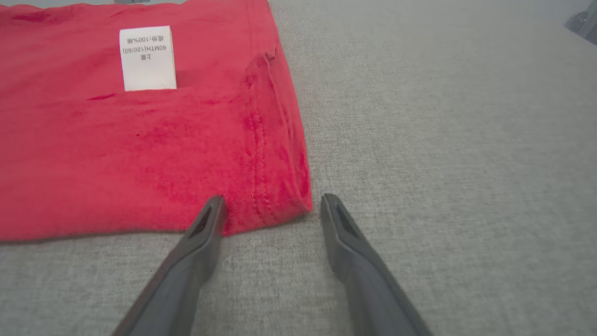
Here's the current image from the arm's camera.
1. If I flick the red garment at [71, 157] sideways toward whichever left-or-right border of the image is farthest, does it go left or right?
right
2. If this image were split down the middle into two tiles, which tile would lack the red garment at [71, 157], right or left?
right
